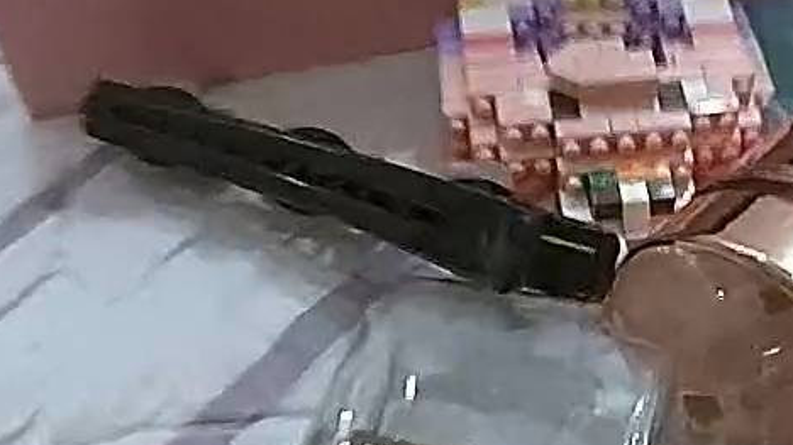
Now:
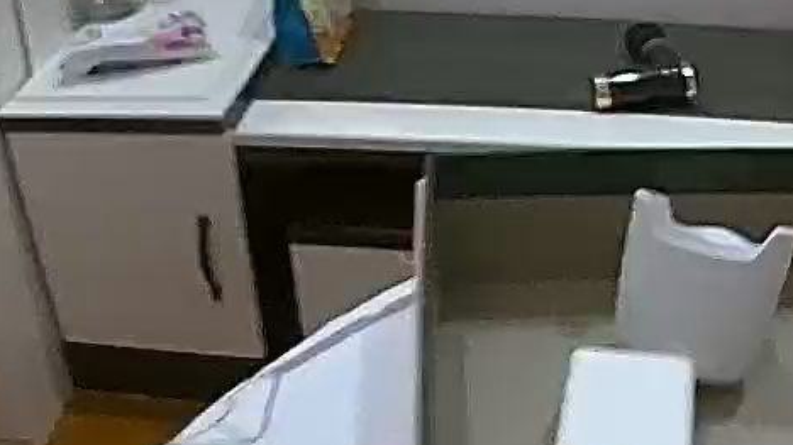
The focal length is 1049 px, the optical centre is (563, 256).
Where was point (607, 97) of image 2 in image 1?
out of view
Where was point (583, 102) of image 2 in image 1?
out of view
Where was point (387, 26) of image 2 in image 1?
out of view
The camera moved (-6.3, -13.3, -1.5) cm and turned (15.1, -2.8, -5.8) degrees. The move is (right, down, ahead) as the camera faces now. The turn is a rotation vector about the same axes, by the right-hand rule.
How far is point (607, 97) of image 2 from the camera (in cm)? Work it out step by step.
Same point in image 1: out of view, so can't triangulate
Estimated depth ~ 116.0 cm
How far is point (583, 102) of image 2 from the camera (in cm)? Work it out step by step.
Same point in image 1: out of view, so can't triangulate
Estimated depth ~ 118.8 cm
